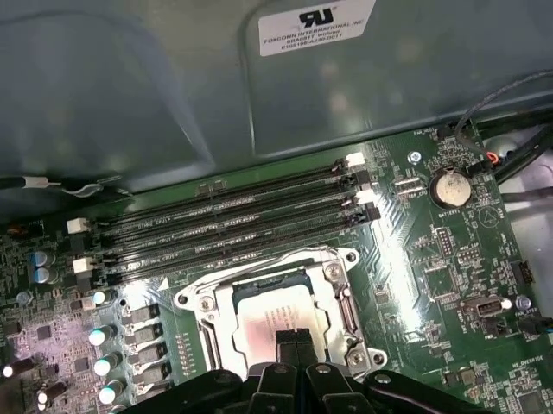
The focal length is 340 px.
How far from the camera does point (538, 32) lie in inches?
4.93

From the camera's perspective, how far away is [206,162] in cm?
17.8

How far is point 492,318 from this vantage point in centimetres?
18.6

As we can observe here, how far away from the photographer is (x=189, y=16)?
0.076 meters

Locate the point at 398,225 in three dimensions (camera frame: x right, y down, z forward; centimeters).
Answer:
(7.0, 0.8, 19.4)

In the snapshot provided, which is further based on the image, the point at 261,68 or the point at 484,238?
the point at 484,238

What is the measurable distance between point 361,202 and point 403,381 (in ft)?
0.305

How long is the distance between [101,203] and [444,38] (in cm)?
17.8

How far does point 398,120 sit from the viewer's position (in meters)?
0.185

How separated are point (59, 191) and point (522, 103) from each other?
26.6cm

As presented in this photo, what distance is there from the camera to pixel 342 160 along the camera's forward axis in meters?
0.185

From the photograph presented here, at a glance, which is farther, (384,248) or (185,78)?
(384,248)

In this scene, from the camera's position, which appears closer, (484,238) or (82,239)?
(82,239)

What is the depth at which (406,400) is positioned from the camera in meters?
0.096

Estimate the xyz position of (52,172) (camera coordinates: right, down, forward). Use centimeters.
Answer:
(-9.6, -1.7, 14.6)

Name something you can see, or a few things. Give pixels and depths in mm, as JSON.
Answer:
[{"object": "silvery chip", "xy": [272, 318], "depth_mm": 176}, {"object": "square socket", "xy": [346, 304], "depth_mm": 181}, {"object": "green circuit board", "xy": [449, 285], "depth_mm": 190}]

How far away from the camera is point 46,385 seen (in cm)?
17.5

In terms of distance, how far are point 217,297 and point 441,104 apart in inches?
6.05
